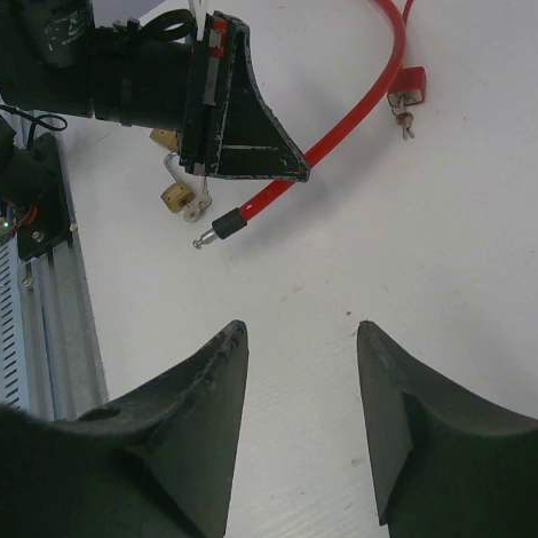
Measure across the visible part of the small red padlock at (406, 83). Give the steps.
Physical size ≈ 3.7 cm
Edge pixels: (406, 68), (406, 107)
Size in the image = 107 − 68 = 39 px
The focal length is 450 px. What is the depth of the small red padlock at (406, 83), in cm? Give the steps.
Distance from the camera = focal length × physical size ÷ size in the image = 450 × 3.7 ÷ 39 = 42.7 cm
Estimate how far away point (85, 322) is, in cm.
46.0
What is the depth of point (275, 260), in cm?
41.0
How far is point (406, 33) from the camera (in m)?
0.470
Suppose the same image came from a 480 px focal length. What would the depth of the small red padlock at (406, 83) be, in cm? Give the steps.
Distance from the camera = focal length × physical size ÷ size in the image = 480 × 3.7 ÷ 39 = 45.5 cm
